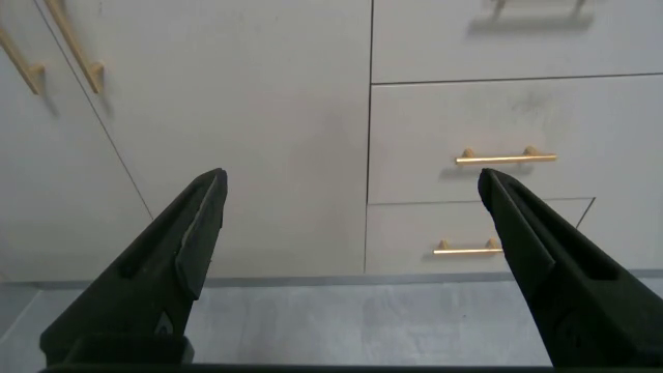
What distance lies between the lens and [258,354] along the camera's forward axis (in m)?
0.719

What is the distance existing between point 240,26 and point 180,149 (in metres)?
0.222

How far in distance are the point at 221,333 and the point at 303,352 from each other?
0.626 feet

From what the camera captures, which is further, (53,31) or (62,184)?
(62,184)

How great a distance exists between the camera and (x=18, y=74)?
44.5cm

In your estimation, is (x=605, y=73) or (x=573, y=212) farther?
(x=573, y=212)

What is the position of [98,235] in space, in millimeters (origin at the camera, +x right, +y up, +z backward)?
(-465, -100, -674)

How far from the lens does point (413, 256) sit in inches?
27.97

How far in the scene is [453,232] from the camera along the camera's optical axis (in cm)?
66.3

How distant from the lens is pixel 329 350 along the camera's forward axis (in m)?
0.719

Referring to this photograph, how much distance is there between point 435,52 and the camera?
427 mm

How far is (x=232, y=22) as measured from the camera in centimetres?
40.1

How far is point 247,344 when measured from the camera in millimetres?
733

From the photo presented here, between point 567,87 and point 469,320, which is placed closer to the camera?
point 567,87

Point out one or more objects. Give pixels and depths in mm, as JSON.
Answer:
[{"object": "drawers", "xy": [487, 135], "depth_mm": 510}]

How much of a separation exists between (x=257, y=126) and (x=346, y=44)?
0.175 metres

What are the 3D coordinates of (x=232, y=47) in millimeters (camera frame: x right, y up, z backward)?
(-122, 173, -421)

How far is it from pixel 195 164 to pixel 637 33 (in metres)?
0.631
